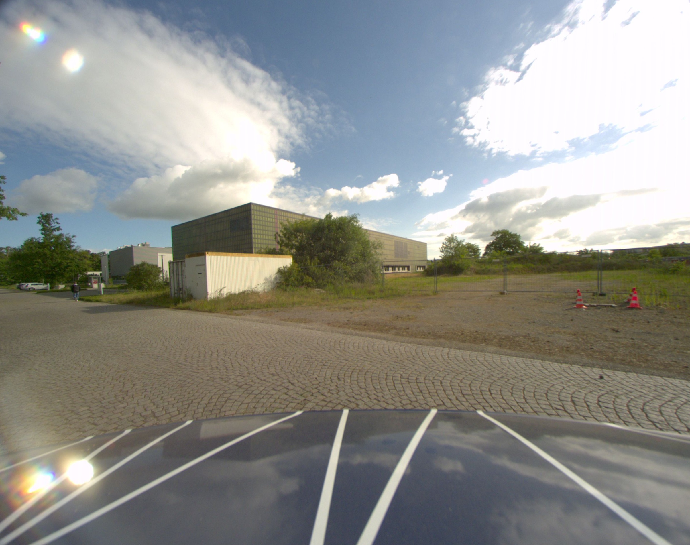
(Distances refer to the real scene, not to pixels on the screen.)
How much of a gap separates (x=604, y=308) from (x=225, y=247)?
3751cm

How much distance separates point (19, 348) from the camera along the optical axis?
6738 mm

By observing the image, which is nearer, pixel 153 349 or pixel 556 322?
pixel 153 349

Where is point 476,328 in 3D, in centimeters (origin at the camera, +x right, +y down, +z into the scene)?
(359, 154, 707)

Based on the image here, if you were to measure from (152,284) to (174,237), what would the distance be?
75.2ft

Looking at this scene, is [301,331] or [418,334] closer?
[418,334]

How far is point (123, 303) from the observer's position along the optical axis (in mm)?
16608

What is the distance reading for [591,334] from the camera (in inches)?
238

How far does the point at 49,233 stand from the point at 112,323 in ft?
195

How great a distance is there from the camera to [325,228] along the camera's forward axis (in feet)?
76.0

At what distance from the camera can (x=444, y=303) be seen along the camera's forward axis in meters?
12.2

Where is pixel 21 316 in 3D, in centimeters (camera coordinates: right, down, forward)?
(-1623, 223, 1311)

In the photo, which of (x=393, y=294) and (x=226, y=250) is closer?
(x=393, y=294)

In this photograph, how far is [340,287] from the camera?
18438mm

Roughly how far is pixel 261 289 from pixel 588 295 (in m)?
17.8

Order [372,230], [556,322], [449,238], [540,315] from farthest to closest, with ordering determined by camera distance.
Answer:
1. [372,230]
2. [449,238]
3. [540,315]
4. [556,322]

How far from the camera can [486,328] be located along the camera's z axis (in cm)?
707

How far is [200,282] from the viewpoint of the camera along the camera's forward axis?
14.0 meters

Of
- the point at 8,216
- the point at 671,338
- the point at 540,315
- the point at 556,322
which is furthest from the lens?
the point at 8,216

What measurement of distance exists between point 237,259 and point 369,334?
434 inches

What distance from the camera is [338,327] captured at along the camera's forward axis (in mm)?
7792

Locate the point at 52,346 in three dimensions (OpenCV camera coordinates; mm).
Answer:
(-7664, 1951, 6818)

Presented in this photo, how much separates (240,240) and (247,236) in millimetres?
1638
